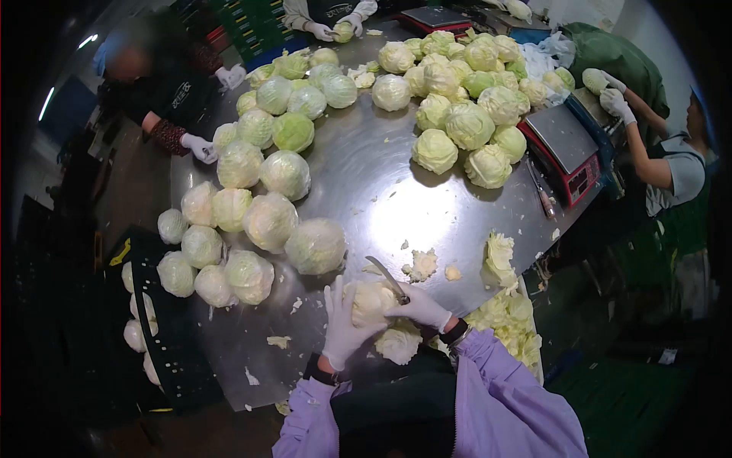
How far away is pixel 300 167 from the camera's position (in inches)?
22.58

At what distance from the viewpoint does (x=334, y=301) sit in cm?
44.7

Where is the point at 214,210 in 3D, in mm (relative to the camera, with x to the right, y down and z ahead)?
(-424, -41, 544)

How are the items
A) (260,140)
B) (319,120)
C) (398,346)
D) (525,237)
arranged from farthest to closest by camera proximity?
(319,120) > (260,140) > (525,237) > (398,346)

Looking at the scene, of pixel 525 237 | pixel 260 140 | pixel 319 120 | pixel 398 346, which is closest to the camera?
pixel 398 346

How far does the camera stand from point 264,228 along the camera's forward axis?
0.49 meters

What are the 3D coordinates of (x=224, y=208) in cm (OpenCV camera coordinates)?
(-38.8, -4.6, 54.4)

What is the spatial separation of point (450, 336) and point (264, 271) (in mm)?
436

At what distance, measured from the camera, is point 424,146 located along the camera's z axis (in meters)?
0.54

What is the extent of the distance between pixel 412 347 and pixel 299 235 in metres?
0.35

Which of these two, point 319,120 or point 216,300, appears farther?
point 319,120

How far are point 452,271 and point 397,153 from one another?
36.4cm

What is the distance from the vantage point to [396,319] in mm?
517

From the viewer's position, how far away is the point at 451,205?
1.960 ft

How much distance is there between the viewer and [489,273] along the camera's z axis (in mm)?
529

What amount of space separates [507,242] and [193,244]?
33.08 inches

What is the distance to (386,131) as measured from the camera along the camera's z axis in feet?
2.24

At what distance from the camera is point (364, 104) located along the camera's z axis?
0.73 m

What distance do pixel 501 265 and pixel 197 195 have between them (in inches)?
33.72

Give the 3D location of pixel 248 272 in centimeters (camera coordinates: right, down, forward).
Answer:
(-27.8, 10.8, 48.4)

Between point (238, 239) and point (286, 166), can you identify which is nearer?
point (286, 166)

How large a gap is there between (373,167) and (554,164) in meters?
0.57

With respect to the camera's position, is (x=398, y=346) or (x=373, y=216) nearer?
(x=398, y=346)
